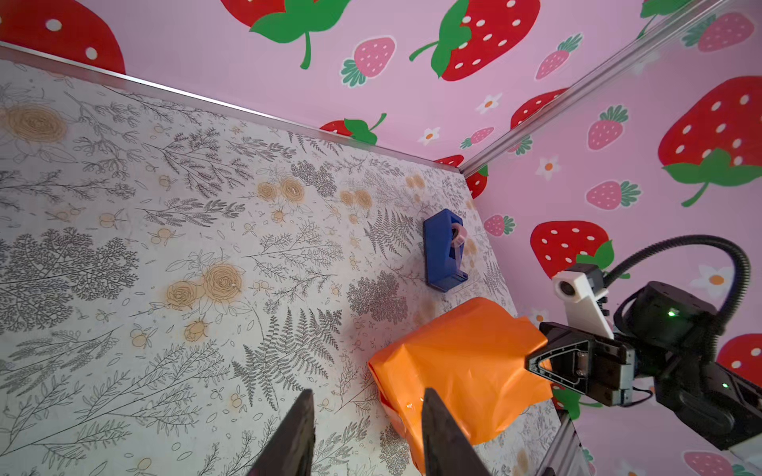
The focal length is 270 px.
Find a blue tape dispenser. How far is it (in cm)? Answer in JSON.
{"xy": [443, 251], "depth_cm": 53.0}
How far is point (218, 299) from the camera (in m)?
0.297
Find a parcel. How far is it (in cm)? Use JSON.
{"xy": [462, 362], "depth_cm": 31.0}
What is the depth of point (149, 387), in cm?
24.0
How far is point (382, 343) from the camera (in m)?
0.414
